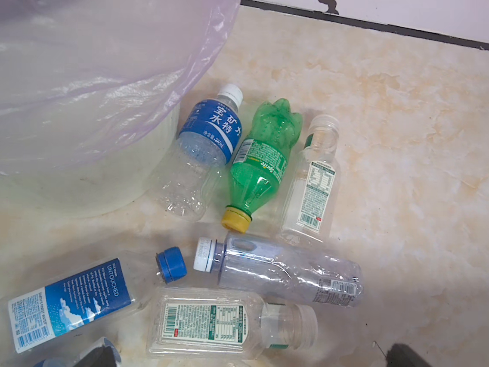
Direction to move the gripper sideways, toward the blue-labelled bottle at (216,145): left.
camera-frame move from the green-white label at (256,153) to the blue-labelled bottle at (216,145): 0.044 m to the left, 0.006 m up and 0.008 m back
